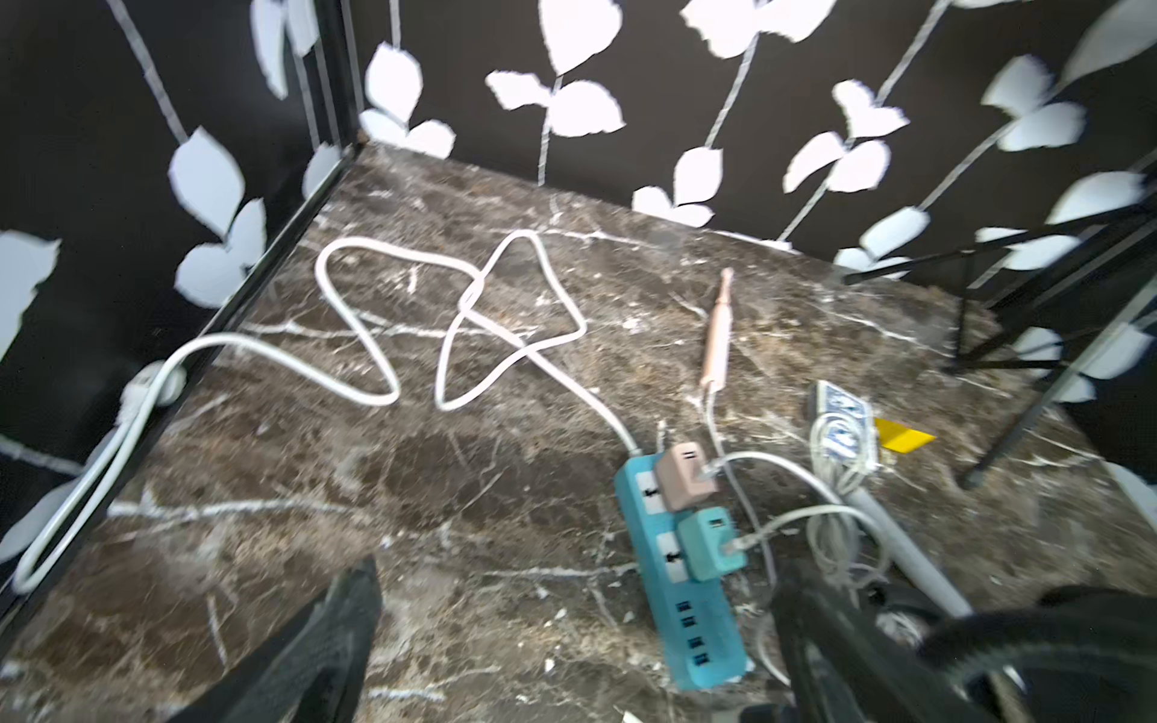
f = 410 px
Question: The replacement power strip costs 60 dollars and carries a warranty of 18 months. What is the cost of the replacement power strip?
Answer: The replacement power strip costs 60 dollars.

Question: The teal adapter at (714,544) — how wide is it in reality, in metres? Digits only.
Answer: 0.040

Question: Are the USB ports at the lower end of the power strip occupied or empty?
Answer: The USB ports at the lower end of the power strip are empty.

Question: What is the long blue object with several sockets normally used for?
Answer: Powering multiple electrical devices

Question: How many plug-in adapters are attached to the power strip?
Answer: There are two adapters attached to the power strip.

